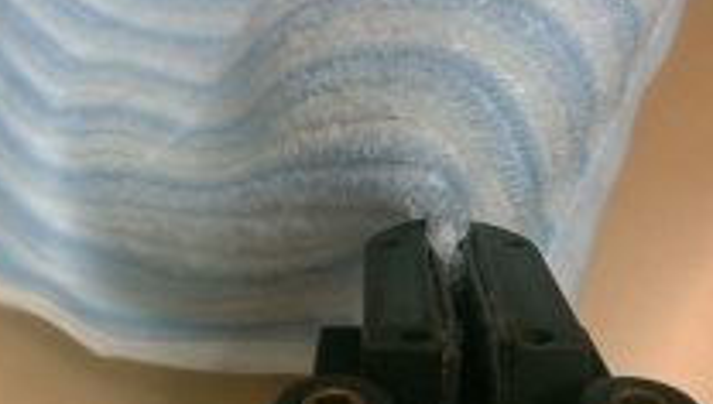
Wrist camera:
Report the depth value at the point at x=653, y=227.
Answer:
25 cm
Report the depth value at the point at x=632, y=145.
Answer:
26 cm
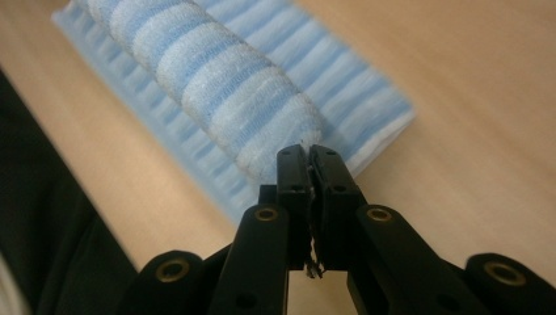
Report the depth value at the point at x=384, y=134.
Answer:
20 cm
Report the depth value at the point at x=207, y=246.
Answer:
19 cm
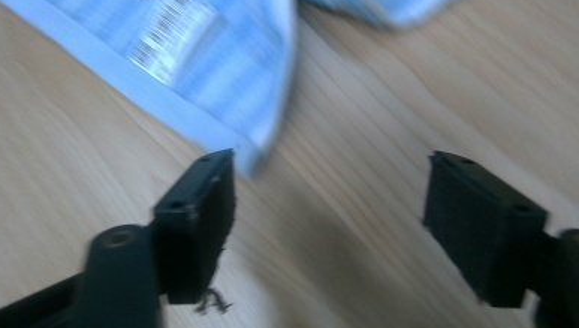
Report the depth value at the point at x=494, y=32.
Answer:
14 cm
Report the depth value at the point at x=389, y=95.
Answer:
14 cm
